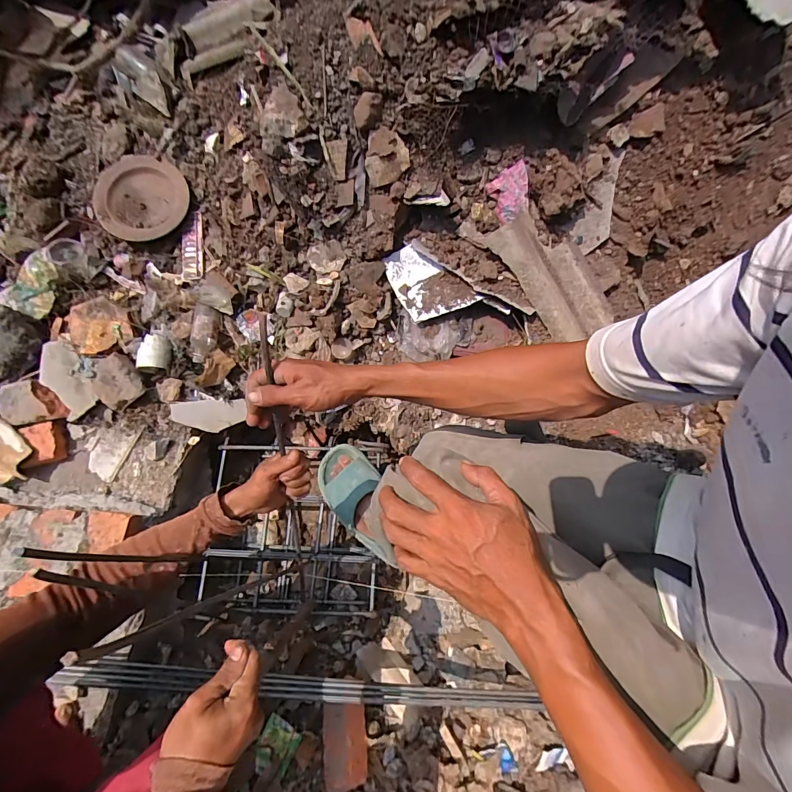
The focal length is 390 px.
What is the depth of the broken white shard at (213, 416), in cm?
86.4
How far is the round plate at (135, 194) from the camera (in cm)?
82.7
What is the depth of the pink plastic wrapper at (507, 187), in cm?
69.4
